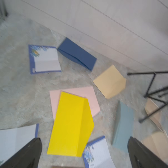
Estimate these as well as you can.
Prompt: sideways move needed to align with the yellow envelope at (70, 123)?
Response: 5.7 centimetres left, approximately.

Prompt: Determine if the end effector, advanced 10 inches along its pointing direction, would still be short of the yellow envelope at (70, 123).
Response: no

